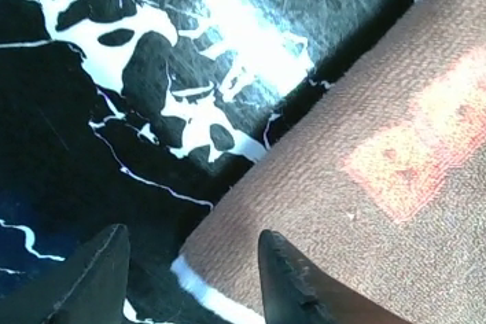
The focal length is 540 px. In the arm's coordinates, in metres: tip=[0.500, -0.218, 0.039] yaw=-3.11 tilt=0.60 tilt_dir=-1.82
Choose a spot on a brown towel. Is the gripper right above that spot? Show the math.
Brown towel: at (459, 180)
Going straight down, the gripper lands at: (180, 213)
Gap right in the image ≈ 0.083 m
Gap up in the image ≈ 0.013 m
Image right, in the arm's axes = (cos(yaw), sin(yaw)) = (cos(-3.11), sin(-3.11)) = (-1.000, -0.032)
Image up, in the arm's axes = (-sin(yaw), cos(yaw)) = (0.032, -1.000)
Move = gap right × image right + gap up × image up = 0.083 × (-1.000, -0.032) + 0.013 × (0.032, -1.000) = (-0.083, -0.016) m
Goal = tip + move = (0.500, -0.218) + (-0.083, -0.016) = (0.417, -0.234) m
Distance to move = √((-0.083)² + (-0.016)²) = 0.085 m
Lined up (within 0.02 m)? 0.085 ≥ 0.02, so no
